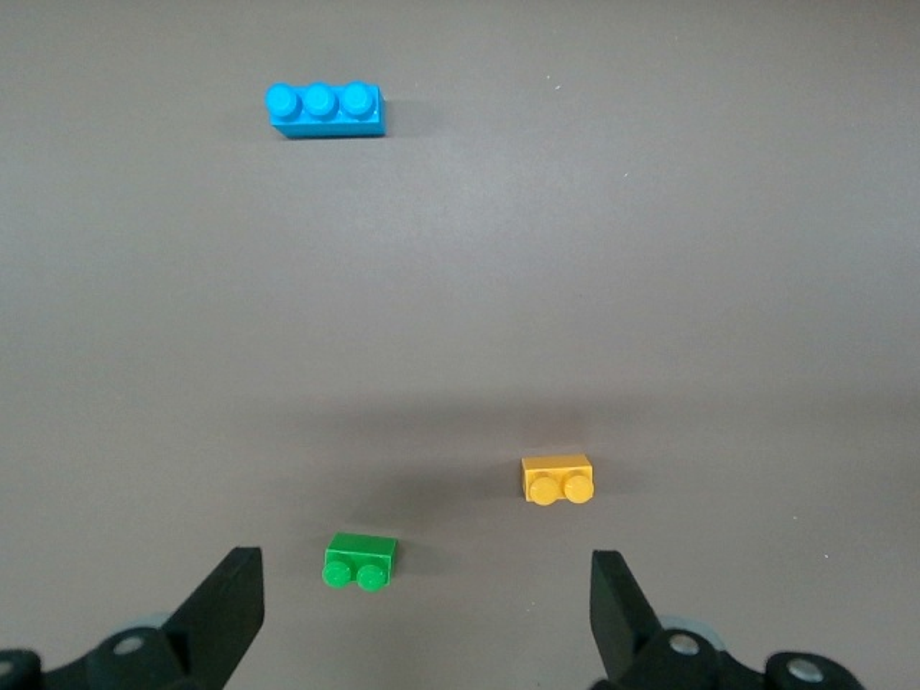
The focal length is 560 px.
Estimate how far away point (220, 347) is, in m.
0.539
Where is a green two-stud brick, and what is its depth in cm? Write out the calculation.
Pixel: (361, 562)
Opposite edges: (323, 559), (393, 565)
Apparent size = √((393 - 323)² + (565 - 559)²) = 70 px
Physical size ≈ 6.6 cm
Depth = focal length × physical size / apparent size = 560 × 6.6 / 70 = 52.8 cm
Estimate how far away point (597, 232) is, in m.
0.522
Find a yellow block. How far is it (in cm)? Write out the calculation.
Pixel: (559, 479)
Opposite edges: (522, 481), (592, 478)
Apparent size = √((592 - 522)² + (481 - 478)²) = 70 px
Physical size ≈ 6.4 cm
Depth = focal length × physical size / apparent size = 560 × 6.4 / 70 = 51.2 cm
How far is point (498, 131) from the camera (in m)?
0.512
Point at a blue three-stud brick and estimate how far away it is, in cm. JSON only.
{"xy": [327, 109], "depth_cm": 46.8}
